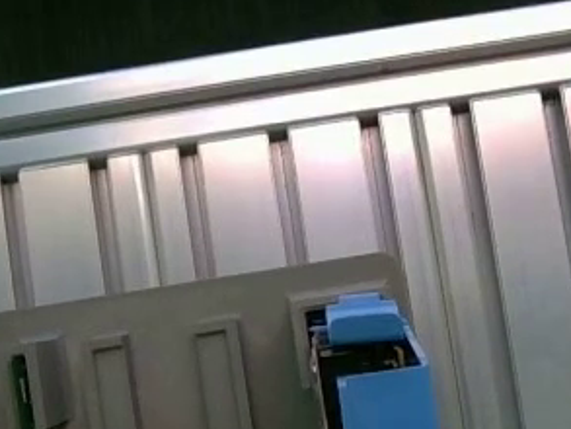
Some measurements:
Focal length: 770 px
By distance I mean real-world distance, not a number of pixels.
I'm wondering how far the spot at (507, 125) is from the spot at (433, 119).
Around 32 mm, point to point.
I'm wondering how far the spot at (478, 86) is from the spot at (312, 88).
Around 72 mm, point to point.
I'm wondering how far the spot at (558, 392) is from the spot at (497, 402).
Around 26 mm, point to point.
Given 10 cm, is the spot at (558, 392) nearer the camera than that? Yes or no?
no
